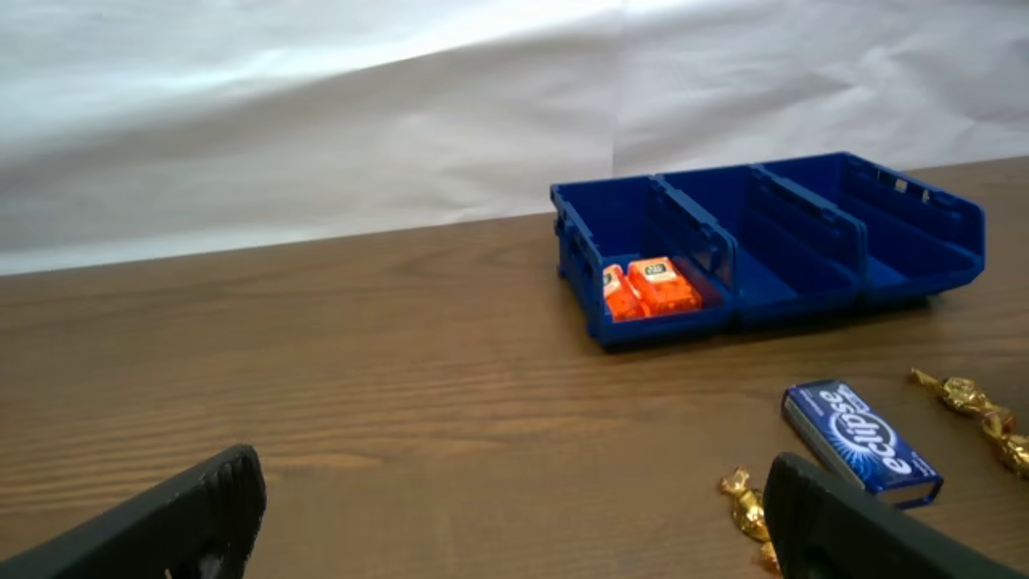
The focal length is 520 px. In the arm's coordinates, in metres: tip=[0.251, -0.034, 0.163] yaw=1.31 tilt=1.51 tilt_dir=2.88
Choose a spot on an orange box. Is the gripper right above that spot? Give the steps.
Orange box: pixel (669, 296)
Spot straight below the gripper: below the image
Error right in the image: about 0.102 m
Error up in the image: about 0.284 m
Image right, in the arm's axes = (cos(yaw), sin(yaw)) = (cos(1.31), sin(1.31)) = (0.258, 0.966)
Image up, in the arm's axes = (-sin(yaw), cos(yaw)) = (-0.966, 0.258)
Move = error right * image right + error up * image up = 0.102 * (0.258, 0.966) + 0.284 * (-0.966, 0.258) = (-0.248, 0.172) m
Goal = tip + move = (0.251, -0.034) + (-0.248, 0.172) = (0.003, 0.138) m
Distance to move = sqrt((-0.248)^2 + 0.172^2) = 0.302 m
Lined up (within 0.02 m)? 0.302 >= 0.02, so no
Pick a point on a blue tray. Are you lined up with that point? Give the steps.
Blue tray: pixel (809, 235)
Spot straight below the gripper: below the image
Error right in the image: about 0.223 m
Error up in the image: about 0.338 m
Image right, in the arm's axes = (cos(yaw), sin(yaw)) = (cos(1.31), sin(1.31)) = (0.258, 0.966)
Image up, in the arm's axes = (-sin(yaw), cos(yaw)) = (-0.966, 0.258)
Move = error right * image right + error up * image up = 0.223 * (0.258, 0.966) + 0.338 * (-0.966, 0.258) = (-0.269, 0.303) m
Goal = tip + move = (0.251, -0.034) + (-0.269, 0.303) = (-0.018, 0.269) m
Distance to move = sqrt((-0.269)^2 + 0.303^2) = 0.405 m
Lined up (within 0.02 m)? 0.405 >= 0.02, so no
